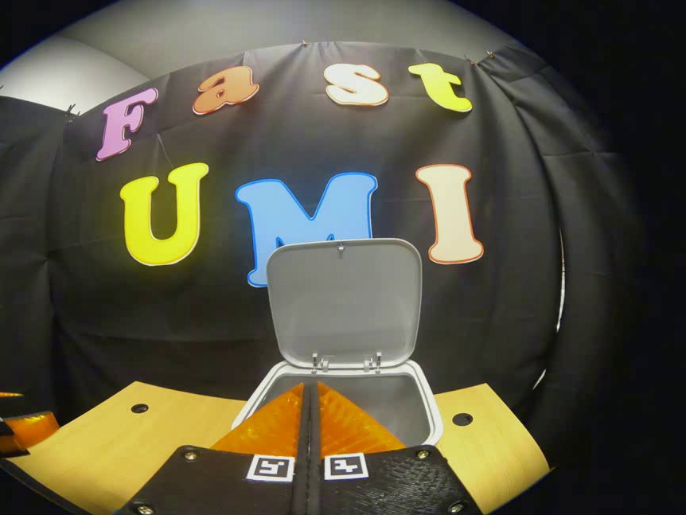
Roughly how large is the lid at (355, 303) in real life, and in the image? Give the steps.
Real span ≈ 20.4 cm
Edge pixels: (271, 307), (420, 300)
Span in pixels = sqrt((420 - 271)^2 + (307 - 300)^2) = 149 px
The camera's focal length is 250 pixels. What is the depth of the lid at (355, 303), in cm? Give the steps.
Distance from the camera = focal length * real span / span in pixels = 250 * 20.4 / 149 = 34.2 cm
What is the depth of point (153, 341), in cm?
64.8
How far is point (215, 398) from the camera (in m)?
0.621
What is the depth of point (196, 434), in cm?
44.6
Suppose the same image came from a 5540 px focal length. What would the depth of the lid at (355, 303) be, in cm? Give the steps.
Distance from the camera = focal length * real span / span in pixels = 5540 * 20.4 / 149 = 758.5 cm
